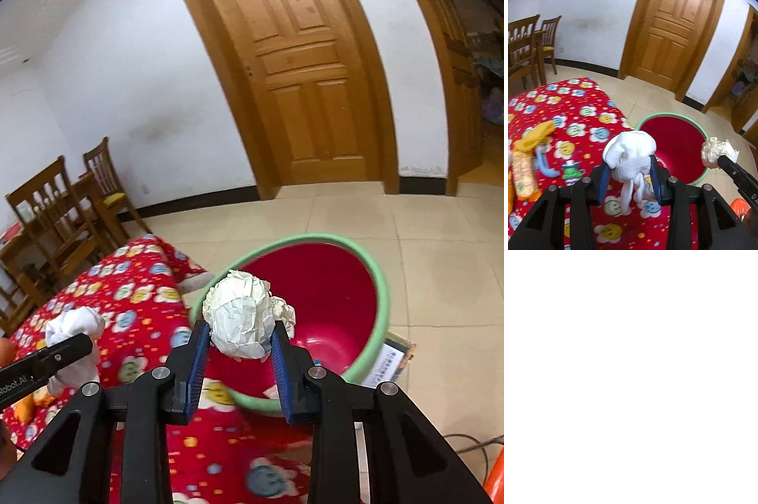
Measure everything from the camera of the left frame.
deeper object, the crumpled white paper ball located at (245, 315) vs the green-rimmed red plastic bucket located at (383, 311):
green-rimmed red plastic bucket
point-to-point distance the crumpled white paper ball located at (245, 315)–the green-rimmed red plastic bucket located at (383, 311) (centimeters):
16.3
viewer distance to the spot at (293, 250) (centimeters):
35.4
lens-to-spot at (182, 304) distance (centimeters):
29.1
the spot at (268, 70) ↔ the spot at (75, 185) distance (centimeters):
142.4
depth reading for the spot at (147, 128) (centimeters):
161.6
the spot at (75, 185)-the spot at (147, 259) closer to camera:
spot at (147, 259)
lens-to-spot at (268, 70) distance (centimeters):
126.1
